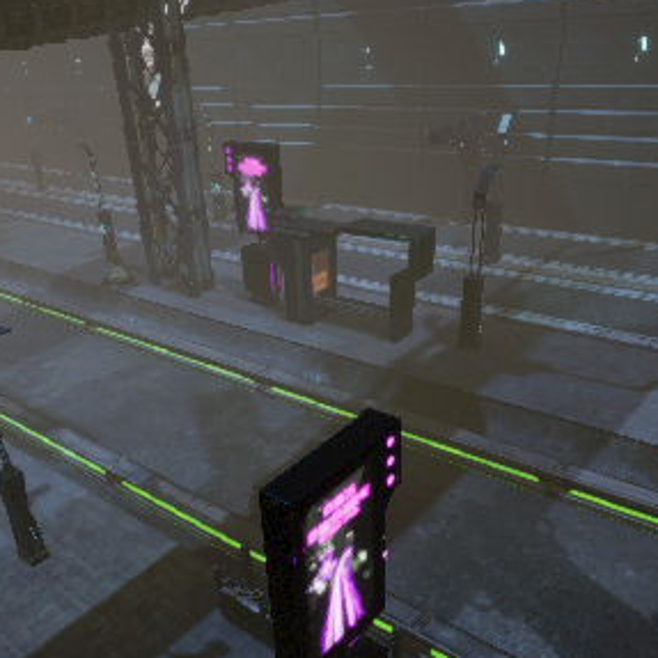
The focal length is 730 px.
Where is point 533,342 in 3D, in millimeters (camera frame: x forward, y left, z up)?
(25420, -6412, -648)

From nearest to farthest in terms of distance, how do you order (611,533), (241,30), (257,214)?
1. (611,533)
2. (257,214)
3. (241,30)

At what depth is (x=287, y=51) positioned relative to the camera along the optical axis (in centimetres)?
4057

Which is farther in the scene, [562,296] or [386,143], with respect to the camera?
[386,143]

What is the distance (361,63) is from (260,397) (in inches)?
802

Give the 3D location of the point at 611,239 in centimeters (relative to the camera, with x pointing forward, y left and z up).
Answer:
(3394, -1146, 342)

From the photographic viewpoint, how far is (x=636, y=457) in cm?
2004

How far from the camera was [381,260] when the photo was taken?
33426 millimetres

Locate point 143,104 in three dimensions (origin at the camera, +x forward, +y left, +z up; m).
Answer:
(28.55, 7.23, 8.39)

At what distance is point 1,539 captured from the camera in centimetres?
1668

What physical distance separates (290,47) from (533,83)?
42.5 feet

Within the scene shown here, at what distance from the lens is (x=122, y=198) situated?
46.9 m

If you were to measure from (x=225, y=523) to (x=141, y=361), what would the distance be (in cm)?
1188

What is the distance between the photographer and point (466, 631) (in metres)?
14.6

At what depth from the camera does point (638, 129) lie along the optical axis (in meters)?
32.0

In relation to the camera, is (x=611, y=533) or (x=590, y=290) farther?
(x=590, y=290)

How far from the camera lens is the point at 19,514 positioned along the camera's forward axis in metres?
15.2

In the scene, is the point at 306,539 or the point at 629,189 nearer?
the point at 306,539

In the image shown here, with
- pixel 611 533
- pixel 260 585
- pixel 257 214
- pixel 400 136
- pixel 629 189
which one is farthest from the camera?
pixel 400 136

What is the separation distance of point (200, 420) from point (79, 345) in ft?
29.1

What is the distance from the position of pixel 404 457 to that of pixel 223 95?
2933 cm

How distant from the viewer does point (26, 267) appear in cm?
3605

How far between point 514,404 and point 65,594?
529 inches
